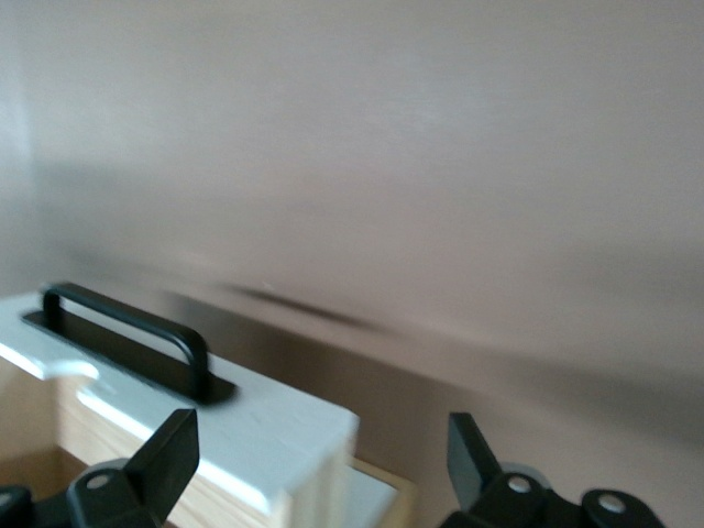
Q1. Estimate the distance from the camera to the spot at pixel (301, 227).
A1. Estimated at 36.8 cm.

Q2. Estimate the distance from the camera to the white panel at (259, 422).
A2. Estimated at 22.7 cm.

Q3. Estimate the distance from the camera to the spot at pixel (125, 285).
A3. Estimated at 50.8 cm.

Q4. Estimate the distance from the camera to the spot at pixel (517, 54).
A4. Estimated at 26.5 cm.

